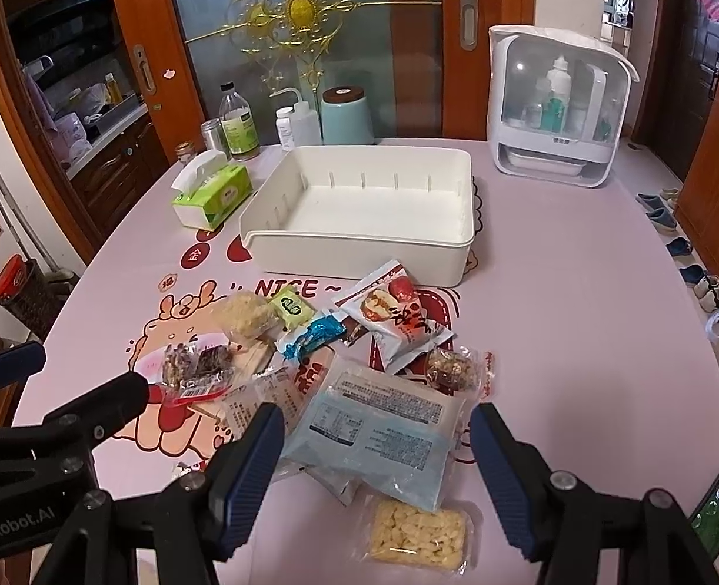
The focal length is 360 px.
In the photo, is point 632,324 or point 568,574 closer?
point 568,574

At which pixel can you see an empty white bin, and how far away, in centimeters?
(364, 257), 45.1 centimeters

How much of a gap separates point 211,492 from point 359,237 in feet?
1.218

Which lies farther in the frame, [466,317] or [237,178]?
[237,178]

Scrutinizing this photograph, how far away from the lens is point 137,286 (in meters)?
0.551

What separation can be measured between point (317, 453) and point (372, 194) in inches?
18.33

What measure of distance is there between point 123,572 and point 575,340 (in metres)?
0.477

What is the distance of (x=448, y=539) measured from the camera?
0.246 m

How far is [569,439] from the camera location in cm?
31.5

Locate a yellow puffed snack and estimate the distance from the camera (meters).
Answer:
[417, 534], 0.254 meters

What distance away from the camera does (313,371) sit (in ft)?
1.344

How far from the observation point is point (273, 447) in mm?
107

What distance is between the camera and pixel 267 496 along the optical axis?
0.315 m

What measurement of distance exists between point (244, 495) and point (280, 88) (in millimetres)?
894

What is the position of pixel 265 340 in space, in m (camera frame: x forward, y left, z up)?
(0.432, 0.116, -0.059)

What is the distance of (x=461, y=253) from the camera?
412 mm

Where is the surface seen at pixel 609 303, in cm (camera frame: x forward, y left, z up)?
(42.3, -35.5, -1.0)

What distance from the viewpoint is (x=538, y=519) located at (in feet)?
0.214

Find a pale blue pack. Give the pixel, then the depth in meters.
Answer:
(382, 427), 0.309 meters

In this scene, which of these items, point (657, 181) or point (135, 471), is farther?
point (657, 181)

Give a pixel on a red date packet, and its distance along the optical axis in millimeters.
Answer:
[393,316], 393 millimeters
